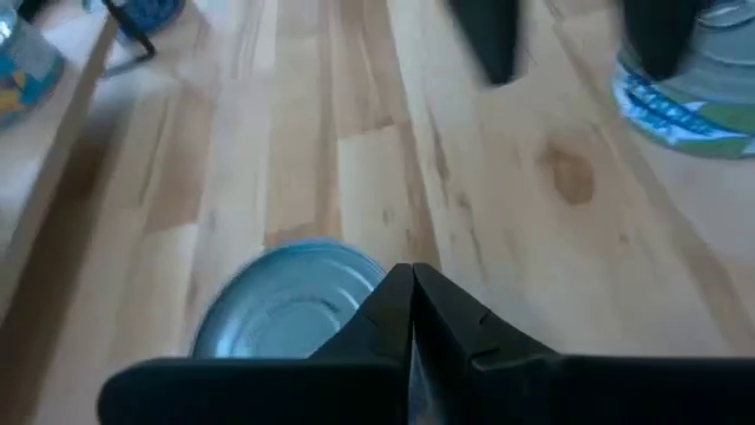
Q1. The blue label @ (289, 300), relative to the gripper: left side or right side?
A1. That's left.

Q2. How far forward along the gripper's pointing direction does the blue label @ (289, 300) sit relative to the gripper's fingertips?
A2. Approx. 2.1 cm.

